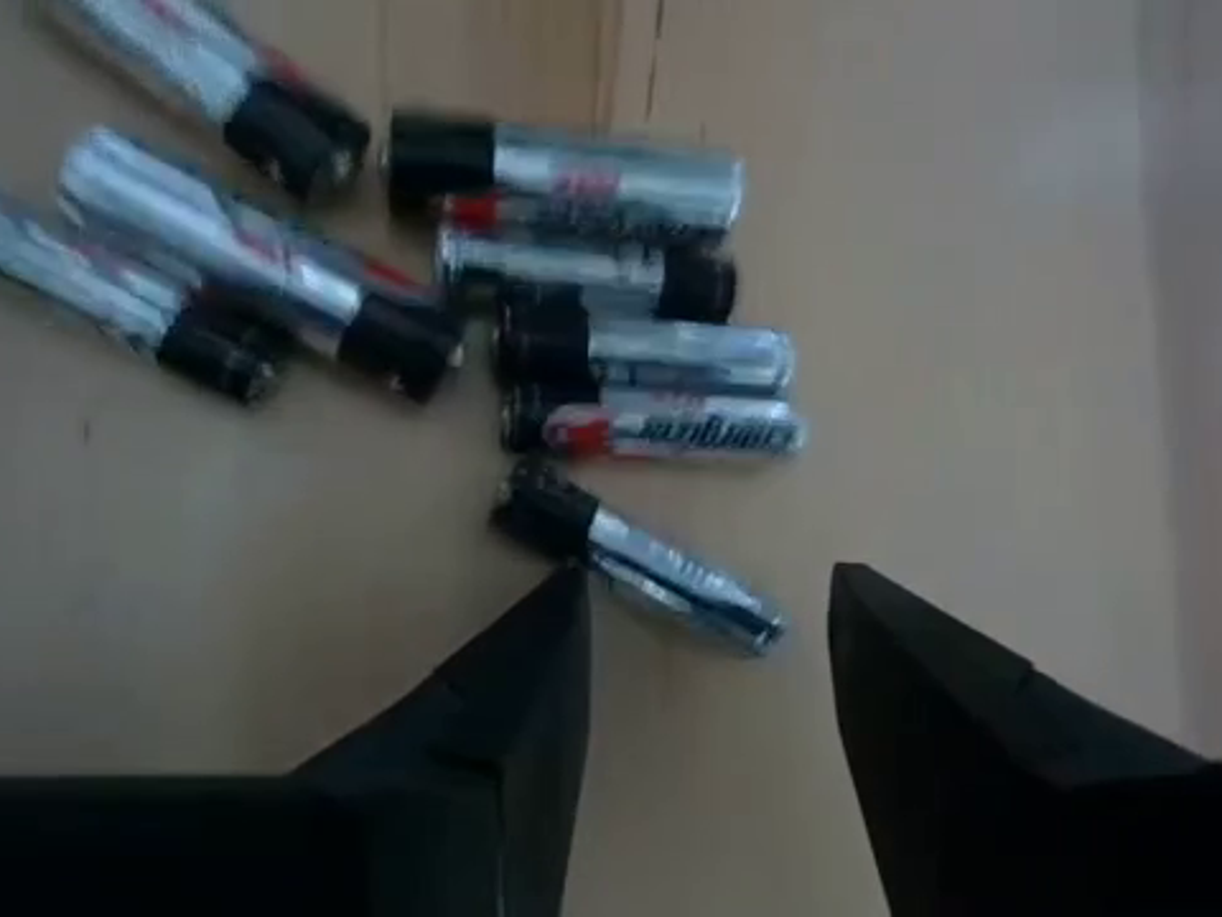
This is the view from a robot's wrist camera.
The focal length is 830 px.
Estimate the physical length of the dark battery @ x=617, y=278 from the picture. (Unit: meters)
0.043
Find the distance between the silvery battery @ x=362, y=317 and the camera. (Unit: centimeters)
10.5
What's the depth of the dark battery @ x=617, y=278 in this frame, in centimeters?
11.5
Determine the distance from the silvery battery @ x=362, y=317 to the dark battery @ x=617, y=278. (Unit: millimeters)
34
